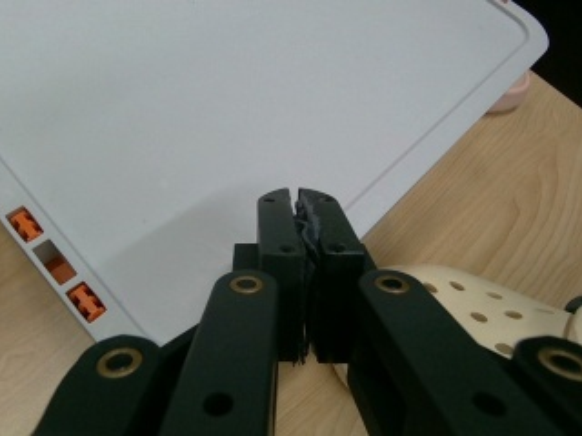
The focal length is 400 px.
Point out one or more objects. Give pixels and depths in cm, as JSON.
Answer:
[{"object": "grey lid", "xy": [215, 109], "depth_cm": 13.0}]

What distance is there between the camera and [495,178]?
403mm

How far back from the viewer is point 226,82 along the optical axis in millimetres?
136

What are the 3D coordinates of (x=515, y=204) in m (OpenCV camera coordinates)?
(0.212, -0.013, 0.394)

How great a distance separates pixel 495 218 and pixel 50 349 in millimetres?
375

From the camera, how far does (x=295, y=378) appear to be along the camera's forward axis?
0.26 m

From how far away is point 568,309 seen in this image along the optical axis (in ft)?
0.89

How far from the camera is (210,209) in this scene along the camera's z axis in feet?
0.37

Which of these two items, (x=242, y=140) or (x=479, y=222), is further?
(x=479, y=222)

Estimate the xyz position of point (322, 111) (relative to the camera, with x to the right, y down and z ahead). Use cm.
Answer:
(1.1, -3.8, 14.2)

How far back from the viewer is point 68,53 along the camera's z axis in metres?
0.12

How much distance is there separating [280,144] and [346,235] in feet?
0.19

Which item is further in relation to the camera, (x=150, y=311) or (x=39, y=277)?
(x=39, y=277)

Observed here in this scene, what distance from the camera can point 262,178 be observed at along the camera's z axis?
0.12m

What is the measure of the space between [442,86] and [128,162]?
0.13 m

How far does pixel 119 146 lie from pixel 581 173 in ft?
1.58

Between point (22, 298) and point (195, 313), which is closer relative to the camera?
point (195, 313)

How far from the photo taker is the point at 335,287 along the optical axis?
8.0cm
